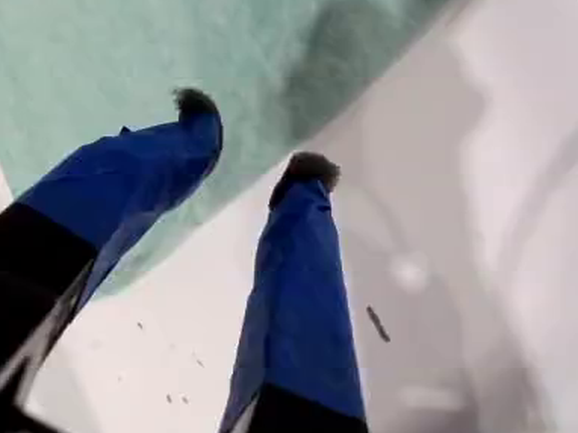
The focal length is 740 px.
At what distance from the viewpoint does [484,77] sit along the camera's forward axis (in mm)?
244

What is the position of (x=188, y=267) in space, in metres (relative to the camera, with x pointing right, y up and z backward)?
(-0.045, -0.023, -0.333)

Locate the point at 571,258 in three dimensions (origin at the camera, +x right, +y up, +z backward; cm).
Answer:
(9.4, -1.4, -25.2)

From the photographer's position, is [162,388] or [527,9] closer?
[527,9]

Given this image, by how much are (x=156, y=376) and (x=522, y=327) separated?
0.18 meters

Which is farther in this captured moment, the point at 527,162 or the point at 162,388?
the point at 162,388

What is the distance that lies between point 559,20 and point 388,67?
0.06 m

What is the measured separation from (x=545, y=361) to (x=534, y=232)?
4.9 cm

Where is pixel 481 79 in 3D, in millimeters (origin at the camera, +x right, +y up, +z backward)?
(63, 45, -244)

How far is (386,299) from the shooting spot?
294mm

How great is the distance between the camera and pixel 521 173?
0.819ft

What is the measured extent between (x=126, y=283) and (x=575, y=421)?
20.2 cm

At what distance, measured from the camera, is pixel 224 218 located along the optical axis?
0.32 metres

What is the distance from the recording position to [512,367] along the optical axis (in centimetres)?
27.6

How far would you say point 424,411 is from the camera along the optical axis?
0.30m

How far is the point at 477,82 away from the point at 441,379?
0.384ft

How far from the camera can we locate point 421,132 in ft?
0.85

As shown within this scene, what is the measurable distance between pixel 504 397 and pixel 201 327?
135 millimetres

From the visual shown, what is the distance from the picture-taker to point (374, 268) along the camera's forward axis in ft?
0.96

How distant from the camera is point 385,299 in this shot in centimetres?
29.4
